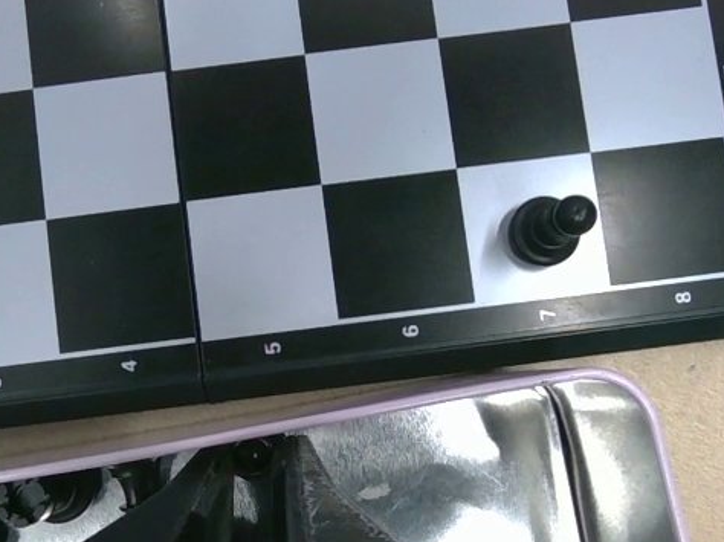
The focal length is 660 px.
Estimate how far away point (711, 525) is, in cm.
16.3
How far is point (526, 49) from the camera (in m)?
0.153
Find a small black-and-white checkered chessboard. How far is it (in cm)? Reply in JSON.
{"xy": [235, 153], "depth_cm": 15.3}
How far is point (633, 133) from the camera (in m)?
0.152
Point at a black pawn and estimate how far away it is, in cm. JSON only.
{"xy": [550, 222], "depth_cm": 14.1}
